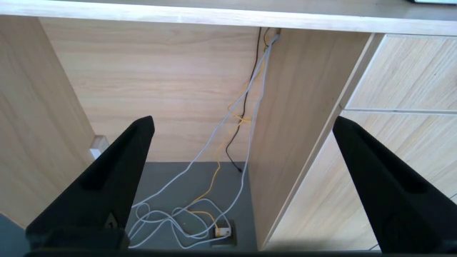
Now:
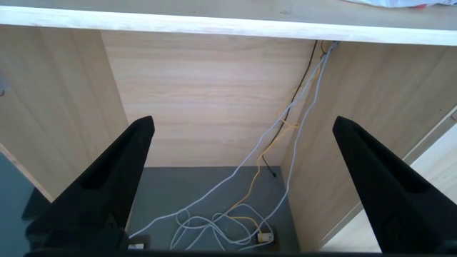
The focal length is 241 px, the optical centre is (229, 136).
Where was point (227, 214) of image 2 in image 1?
[187, 208]
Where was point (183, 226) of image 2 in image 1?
[141, 220]
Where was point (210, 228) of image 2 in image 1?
[168, 222]
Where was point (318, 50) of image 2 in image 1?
[262, 43]
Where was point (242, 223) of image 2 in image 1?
[200, 217]
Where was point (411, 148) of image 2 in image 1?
[315, 138]
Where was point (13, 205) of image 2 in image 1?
out of view
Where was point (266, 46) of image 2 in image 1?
[210, 39]
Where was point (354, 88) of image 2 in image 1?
[287, 79]
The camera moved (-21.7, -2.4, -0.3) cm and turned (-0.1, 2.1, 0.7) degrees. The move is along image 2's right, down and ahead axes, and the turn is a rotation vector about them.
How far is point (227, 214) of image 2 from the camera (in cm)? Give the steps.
Match in image 1: (187, 208)
Lens distortion: small
Corrected for the turn = (187, 208) rotated by (0.1, -2.1, -0.7) degrees = (179, 209)
Shift in x = 179 - 227 = -48 px
Pixels from centre = 179 - 229 = -50 px
Depth = (focal length * move right - pixels from centre * move ahead) / shift = (241 * (-21.7) - (-50) * (-0.3)) / (-48) = (-5229.7 - 15) / (-48) = -5244.7 / (-48) = 109.3 cm
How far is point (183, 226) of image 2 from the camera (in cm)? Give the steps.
Match in image 1: (141, 220)
Lens distortion: small
Corrected for the turn = (141, 220) rotated by (0.1, -2.1, -0.7) degrees = (132, 222)
Shift in x = 132 - 183 = -51 px
Pixels from centre = 132 - 229 = -97 px
Depth = (focal length * move right - pixels from centre * move ahead) / shift = (241 * (-21.7) - (-97) * (-0.3)) / (-51) = (-5229.7 - 29.1) / (-51) = -5258.8 / (-51) = 103.1 cm
